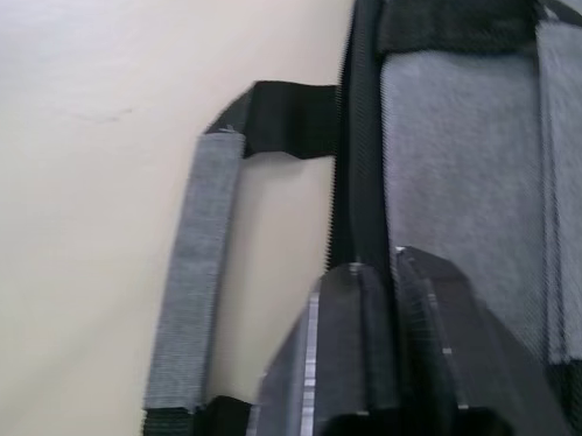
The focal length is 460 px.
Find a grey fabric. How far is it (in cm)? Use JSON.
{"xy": [177, 377], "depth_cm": 10.5}
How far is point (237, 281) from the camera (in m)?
0.122
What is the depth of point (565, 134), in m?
0.113
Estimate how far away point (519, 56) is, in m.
0.132
